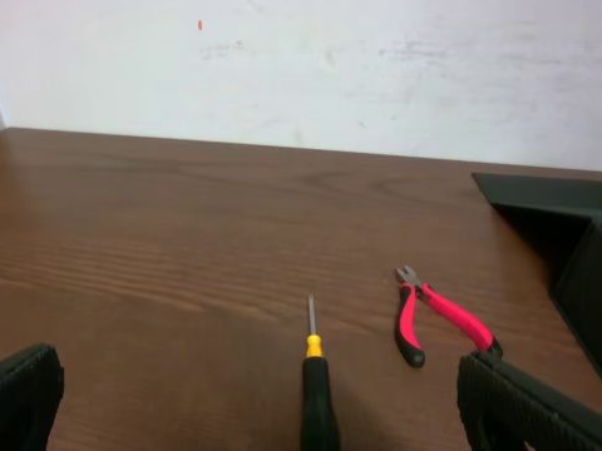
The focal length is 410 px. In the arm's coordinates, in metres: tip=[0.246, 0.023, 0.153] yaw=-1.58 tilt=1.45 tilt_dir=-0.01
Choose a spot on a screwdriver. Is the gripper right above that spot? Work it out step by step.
Screwdriver: pixel (317, 431)
Going straight down, the gripper lands: below the picture
Gap right in the picture ≈ 0.036 m
Gap up in the picture ≈ 0.073 m
Picture right, in the arm's axes = (cos(yaw), sin(yaw)) = (cos(-1.58), sin(-1.58)) = (-0.009, -1.000)
Picture up, in the arm's axes = (-sin(yaw), cos(yaw)) = (1.000, -0.009)
Move = gap right × picture right + gap up × picture up = 0.036 × (-0.009, -1.000) + 0.073 × (1.000, -0.009) = (0.073, -0.037) m
Goal = tip + move = (0.246, 0.023) + (0.073, -0.037) = (0.319, -0.014) m
Length of the move = √(0.073² + (-0.037)²) = 0.082 m
Lined up (within 0.02 m)? 0.082 ≥ 0.02, so no
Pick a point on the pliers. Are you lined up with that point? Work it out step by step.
Pliers: pixel (415, 288)
Going straight down, the gripper lands: below the picture
Gap right in the picture ≈ 0.136 m
Gap up in the picture ≈ 0.204 m
Picture right, in the arm's axes = (cos(yaw), sin(yaw)) = (cos(-1.58), sin(-1.58)) = (-0.009, -1.000)
Picture up, in the arm's axes = (-sin(yaw), cos(yaw)) = (1.000, -0.009)
Move = gap right × picture right + gap up × picture up = 0.136 × (-0.009, -1.000) + 0.204 × (1.000, -0.009) = (0.203, -0.138) m
Goal = tip + move = (0.246, 0.023) + (0.203, -0.138) = (0.449, -0.115) m
Length of the move = √(0.203² + (-0.138)²) = 0.245 m
Lined up (within 0.02 m)? 0.245 ≥ 0.02, so no
